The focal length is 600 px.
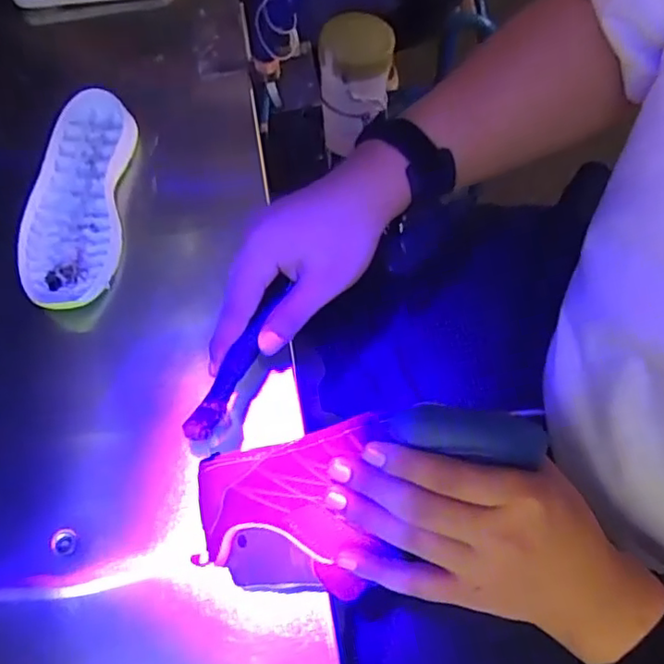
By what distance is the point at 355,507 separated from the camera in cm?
32.2

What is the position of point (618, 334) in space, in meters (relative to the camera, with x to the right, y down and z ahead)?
(0.177, 0.003, 0.380)

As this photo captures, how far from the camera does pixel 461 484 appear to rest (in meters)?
0.31

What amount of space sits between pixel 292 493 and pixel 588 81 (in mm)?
349

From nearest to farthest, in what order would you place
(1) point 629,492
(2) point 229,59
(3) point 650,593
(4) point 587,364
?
(3) point 650,593 → (1) point 629,492 → (4) point 587,364 → (2) point 229,59

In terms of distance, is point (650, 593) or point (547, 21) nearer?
point (650, 593)

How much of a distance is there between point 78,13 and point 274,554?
1.857ft

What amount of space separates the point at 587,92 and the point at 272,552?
382 millimetres

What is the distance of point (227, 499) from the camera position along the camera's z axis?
361mm

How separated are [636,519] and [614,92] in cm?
29.4

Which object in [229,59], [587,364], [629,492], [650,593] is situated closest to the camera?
[650,593]

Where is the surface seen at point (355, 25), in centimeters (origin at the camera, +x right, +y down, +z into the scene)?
(2.3, -30.6, 62.6)

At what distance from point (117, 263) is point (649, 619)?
17.35 inches

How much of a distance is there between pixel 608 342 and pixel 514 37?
218 mm

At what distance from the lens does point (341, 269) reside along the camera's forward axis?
0.39 meters

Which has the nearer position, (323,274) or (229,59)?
(323,274)

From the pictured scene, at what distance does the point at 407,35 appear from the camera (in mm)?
858

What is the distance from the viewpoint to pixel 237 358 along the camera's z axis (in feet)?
1.26

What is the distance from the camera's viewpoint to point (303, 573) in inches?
13.76

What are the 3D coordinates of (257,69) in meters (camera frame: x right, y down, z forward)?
(-0.070, -0.242, 0.573)

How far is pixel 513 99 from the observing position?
0.44 meters

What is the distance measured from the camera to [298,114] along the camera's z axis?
2.091ft

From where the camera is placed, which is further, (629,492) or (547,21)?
(547,21)
